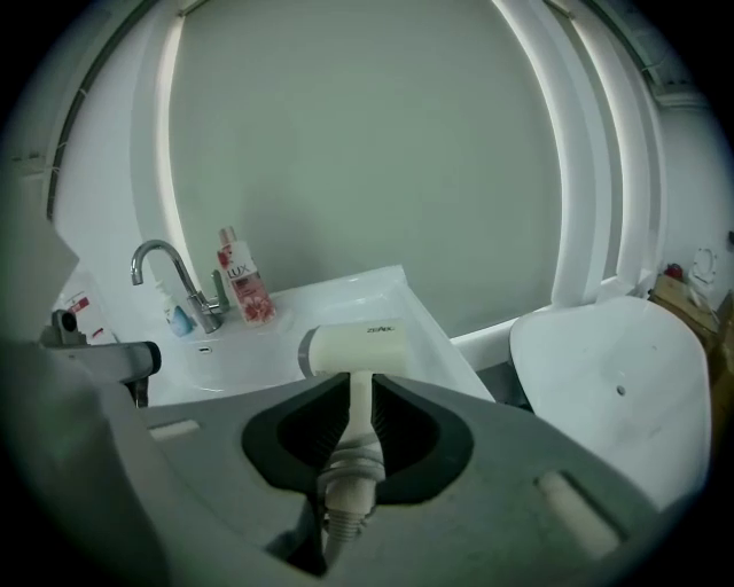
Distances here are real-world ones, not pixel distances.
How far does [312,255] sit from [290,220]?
120 mm

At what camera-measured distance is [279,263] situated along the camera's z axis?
500 millimetres

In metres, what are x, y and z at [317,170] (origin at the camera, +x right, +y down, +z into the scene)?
(-0.136, -0.334, 0.409)

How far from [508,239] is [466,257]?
6.93 inches

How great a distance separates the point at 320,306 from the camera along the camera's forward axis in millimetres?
394

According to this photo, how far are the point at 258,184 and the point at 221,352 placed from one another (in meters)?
0.468

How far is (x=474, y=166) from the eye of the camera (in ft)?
1.301

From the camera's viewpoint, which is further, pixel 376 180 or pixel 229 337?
pixel 376 180

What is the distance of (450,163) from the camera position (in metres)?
0.398

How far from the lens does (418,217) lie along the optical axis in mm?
460

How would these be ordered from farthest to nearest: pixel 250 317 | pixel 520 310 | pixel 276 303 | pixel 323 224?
pixel 520 310
pixel 323 224
pixel 276 303
pixel 250 317

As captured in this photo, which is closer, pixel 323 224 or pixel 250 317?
pixel 250 317

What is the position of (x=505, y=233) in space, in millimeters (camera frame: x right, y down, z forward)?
(457, -194, 468)

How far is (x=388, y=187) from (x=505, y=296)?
1.856ft

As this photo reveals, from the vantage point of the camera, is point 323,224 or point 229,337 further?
point 323,224

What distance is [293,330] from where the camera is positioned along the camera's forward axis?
0.350 metres

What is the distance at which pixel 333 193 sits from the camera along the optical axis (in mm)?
434

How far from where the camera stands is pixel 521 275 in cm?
52.2

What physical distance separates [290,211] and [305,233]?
77 mm

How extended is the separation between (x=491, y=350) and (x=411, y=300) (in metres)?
0.446

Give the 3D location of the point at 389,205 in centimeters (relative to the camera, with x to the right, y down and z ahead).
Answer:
(6.2, -23.9, 44.8)

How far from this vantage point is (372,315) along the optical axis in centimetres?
34.3

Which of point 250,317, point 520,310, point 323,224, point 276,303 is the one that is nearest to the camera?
point 250,317
